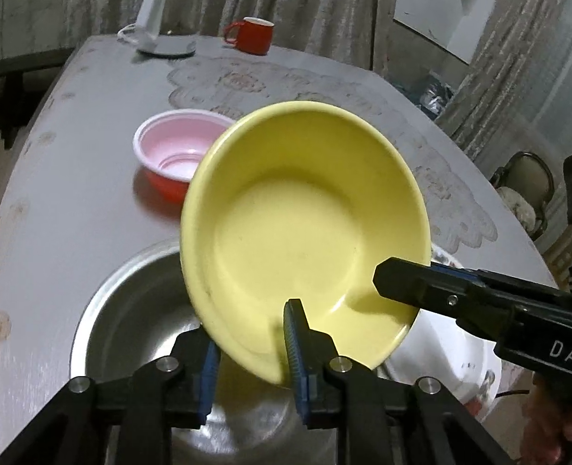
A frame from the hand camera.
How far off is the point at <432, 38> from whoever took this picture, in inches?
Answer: 82.9 in.
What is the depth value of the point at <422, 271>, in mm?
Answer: 119 mm.
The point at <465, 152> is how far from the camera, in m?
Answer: 2.215 m.
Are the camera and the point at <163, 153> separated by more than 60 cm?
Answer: No.
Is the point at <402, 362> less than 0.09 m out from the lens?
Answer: No.
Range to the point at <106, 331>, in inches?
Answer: 5.4 in.
